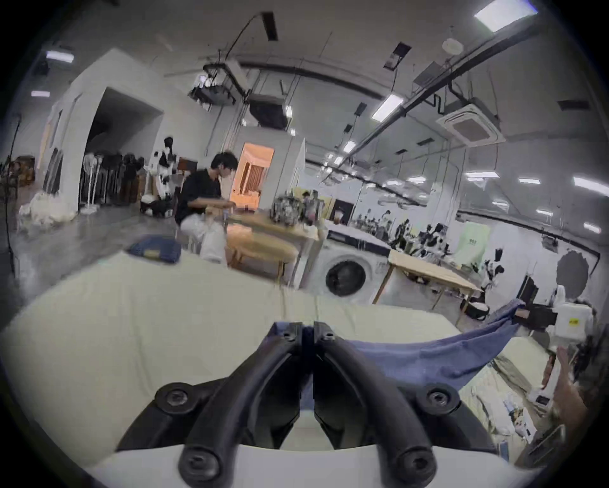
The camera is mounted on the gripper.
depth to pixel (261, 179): 6.3m.
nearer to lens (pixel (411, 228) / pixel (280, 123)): Pixel (280, 123).
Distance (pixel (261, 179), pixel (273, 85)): 4.2m.
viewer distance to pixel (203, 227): 1.4m.
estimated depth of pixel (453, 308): 2.9m.
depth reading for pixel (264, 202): 6.2m.
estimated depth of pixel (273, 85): 5.4m.
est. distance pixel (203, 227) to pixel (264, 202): 5.0m.
